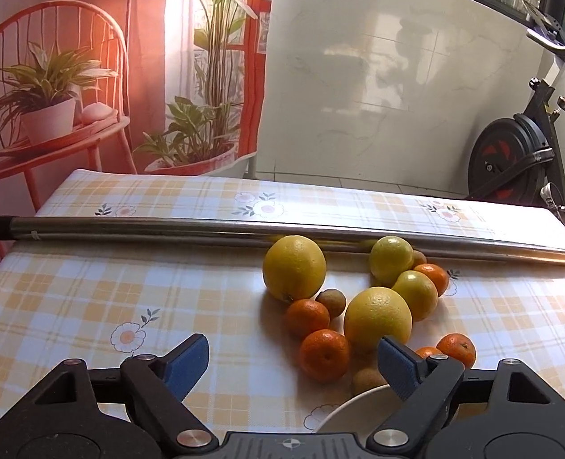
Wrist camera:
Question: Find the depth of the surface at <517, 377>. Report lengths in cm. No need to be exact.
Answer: Somewhere near 7 centimeters.

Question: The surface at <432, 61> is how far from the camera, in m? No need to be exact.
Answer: Estimated at 1.21 meters.

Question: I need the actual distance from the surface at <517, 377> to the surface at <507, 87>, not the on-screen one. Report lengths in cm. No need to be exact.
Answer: Best guess: 168 centimeters.

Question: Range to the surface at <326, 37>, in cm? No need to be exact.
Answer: The camera is 116 centimeters from the surface at <326, 37>.

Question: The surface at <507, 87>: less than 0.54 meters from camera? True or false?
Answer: false

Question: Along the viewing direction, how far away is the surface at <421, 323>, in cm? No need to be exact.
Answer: The depth is 29 centimeters.

